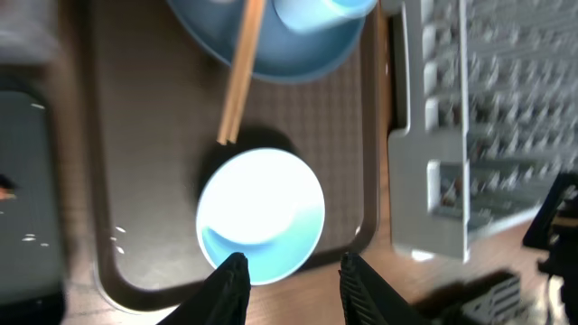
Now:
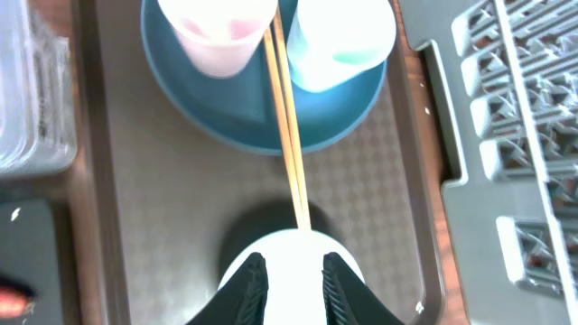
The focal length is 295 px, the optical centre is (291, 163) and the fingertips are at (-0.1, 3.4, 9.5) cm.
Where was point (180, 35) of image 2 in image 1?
out of view
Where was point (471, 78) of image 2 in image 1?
[428, 47]
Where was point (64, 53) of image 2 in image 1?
out of view
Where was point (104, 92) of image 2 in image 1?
out of view
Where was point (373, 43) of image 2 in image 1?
out of view
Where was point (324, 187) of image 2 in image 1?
[295, 121]
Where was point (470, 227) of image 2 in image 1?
[406, 168]
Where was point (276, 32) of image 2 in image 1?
out of view
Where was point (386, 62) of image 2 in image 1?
[364, 17]
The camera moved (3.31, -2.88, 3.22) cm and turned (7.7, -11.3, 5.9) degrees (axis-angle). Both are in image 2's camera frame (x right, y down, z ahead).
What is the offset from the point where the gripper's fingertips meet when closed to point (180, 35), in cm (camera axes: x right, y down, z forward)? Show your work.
In image 1: out of view, so can't triangulate
Depth ~ 19.0 cm
Right of the camera = (x - centre x) * depth / focal length = (180 - 291) * 19.0 / 295 = -7.1 cm
Down from the camera = (y - centre y) * depth / focal length = (35 - 163) * 19.0 / 295 = -8.2 cm
From the fingertips = (right, down, depth) - fingertips = (-7.1, -8.2, 19.0) - (-0.1, 3.4, 9.5) = (-7.0, -11.6, 9.5) cm
Between the fingers? no
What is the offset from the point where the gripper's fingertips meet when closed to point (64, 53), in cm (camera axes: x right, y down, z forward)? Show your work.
In image 1: out of view, so can't triangulate
Depth ~ 22.7 cm
Right of the camera ~ -17.7 cm
Down from the camera ~ -8.6 cm
From the fingertips = (right, down, depth) - fingertips = (-17.7, -8.6, 22.7) - (-0.1, 3.4, 9.5) = (-17.6, -12.0, 13.2) cm
Between the fingers? no
